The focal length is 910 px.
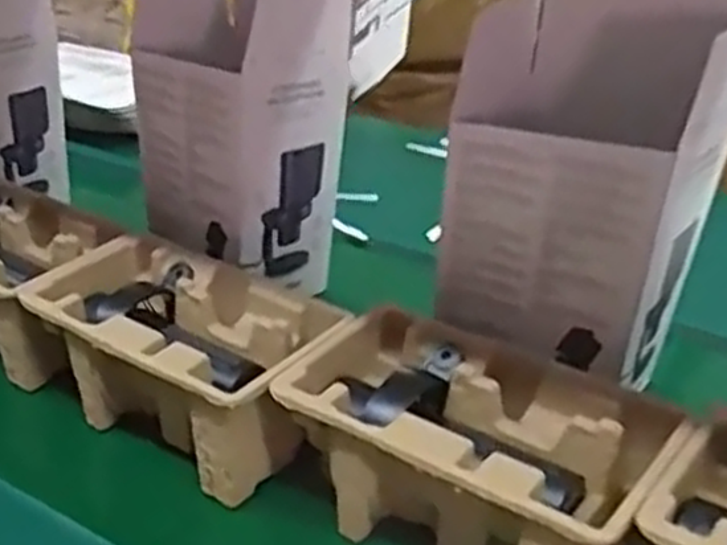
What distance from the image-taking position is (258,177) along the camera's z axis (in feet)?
2.654

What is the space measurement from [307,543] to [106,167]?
0.782 metres

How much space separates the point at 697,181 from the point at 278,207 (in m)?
0.334

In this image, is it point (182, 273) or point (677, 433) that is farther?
point (182, 273)

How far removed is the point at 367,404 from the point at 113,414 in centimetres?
23.5

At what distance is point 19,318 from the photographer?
0.686 metres

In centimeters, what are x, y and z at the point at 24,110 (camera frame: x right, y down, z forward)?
(-36.8, -17.6, 94.6)

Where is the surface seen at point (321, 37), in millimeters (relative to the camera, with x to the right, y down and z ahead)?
(-43, -195, 789)

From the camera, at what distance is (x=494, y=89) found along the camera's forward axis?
0.699 metres

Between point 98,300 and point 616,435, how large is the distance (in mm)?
380

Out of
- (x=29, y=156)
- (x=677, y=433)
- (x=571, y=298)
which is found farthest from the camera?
(x=29, y=156)

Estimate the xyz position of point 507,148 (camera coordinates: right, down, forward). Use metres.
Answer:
(0.094, -0.084, 0.681)

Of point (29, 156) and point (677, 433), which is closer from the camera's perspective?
point (677, 433)

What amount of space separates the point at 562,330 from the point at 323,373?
19.2 cm

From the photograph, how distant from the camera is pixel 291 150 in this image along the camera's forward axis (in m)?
0.821

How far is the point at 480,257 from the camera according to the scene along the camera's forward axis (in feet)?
2.352

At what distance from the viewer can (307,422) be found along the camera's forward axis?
0.587 m

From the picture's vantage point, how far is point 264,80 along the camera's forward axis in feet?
2.519

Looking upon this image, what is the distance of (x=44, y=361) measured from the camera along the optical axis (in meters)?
0.730

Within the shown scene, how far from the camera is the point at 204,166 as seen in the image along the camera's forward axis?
82.8 cm

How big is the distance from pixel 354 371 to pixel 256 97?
257 mm

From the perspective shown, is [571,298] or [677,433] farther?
[571,298]

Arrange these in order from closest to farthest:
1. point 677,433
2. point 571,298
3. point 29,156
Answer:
point 677,433 → point 571,298 → point 29,156
